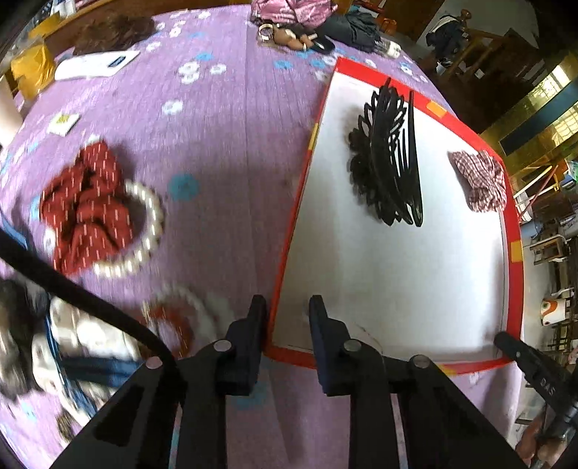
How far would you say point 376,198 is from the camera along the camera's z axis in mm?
148

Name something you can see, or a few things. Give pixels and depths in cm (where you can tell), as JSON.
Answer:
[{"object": "white pearl bead bracelet", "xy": [149, 233]}, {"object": "purple flowered cloth", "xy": [224, 152], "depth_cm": 15.4}]

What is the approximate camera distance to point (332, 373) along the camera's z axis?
0.07 meters

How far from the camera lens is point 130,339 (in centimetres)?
8.8

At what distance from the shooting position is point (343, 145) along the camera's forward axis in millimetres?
171

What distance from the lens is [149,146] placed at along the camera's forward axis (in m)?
0.14

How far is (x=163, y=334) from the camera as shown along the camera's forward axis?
0.356 ft

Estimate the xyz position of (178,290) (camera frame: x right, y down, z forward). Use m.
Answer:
(-0.065, 0.032, 0.119)

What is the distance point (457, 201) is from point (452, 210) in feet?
0.06

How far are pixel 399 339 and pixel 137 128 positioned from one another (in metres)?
0.26

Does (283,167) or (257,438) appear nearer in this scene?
(257,438)

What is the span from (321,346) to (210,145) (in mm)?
150

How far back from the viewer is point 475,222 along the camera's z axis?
0.587ft

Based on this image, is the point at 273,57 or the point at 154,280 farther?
the point at 273,57

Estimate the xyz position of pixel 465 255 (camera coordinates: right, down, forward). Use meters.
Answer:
(0.164, 0.017, 0.164)

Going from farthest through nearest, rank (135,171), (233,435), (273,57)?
1. (273,57)
2. (135,171)
3. (233,435)

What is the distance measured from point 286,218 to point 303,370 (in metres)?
0.10

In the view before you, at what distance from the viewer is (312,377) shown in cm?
11.8
